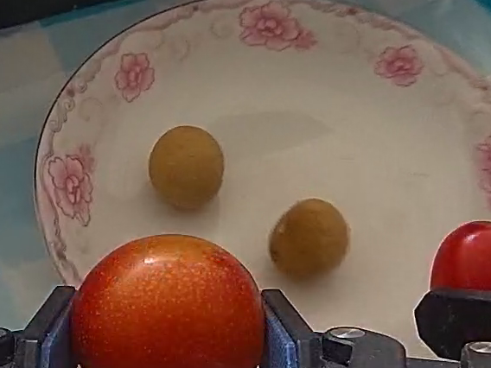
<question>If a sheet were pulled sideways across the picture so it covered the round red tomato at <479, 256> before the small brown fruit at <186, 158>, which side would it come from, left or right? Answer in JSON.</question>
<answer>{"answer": "right"}</answer>
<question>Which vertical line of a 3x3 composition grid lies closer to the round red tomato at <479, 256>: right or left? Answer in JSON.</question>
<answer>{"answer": "right"}</answer>
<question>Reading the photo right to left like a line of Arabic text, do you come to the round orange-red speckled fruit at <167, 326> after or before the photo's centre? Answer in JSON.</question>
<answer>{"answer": "after"}</answer>
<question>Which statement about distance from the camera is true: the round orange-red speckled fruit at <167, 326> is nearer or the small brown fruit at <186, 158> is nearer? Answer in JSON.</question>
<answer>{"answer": "the round orange-red speckled fruit is nearer"}</answer>
